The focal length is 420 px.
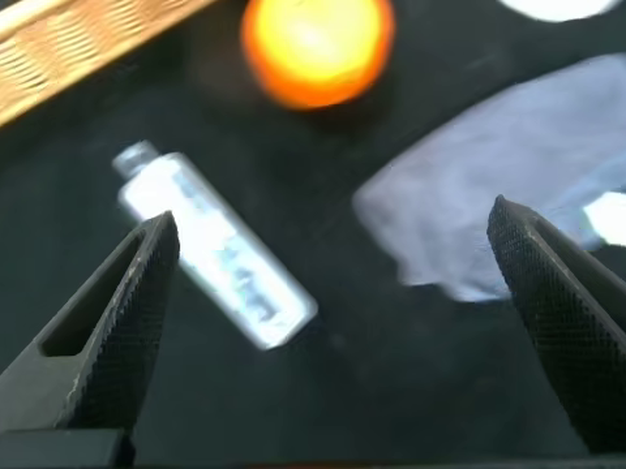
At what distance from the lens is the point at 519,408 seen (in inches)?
10.40

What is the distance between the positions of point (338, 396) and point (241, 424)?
0.057 meters

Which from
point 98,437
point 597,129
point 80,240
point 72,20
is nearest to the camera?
point 98,437

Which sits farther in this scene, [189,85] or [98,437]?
[189,85]

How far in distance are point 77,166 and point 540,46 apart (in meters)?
0.307

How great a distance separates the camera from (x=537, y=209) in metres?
0.251

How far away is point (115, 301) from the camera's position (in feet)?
0.281

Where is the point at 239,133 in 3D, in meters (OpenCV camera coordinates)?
(-0.045, -0.061, 0.254)

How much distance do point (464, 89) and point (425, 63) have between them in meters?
0.031

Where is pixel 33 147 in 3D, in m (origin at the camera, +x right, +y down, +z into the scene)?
(-0.162, -0.050, 0.237)

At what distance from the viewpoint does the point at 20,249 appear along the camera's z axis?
9.00 inches

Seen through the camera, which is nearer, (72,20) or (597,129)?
(72,20)

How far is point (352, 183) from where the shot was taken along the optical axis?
26.0 cm

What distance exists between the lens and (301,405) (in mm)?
243

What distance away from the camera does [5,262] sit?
226mm

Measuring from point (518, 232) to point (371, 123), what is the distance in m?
0.179

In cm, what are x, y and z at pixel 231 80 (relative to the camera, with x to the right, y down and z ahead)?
(-5.0, -9.5, 25.6)

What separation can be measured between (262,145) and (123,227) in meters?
0.095

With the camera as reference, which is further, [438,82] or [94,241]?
[438,82]

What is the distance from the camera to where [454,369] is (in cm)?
26.0

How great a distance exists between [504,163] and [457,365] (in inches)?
4.94

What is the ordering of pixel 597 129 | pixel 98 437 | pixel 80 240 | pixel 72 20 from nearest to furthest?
1. pixel 98 437
2. pixel 72 20
3. pixel 80 240
4. pixel 597 129

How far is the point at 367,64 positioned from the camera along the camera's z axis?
0.705ft
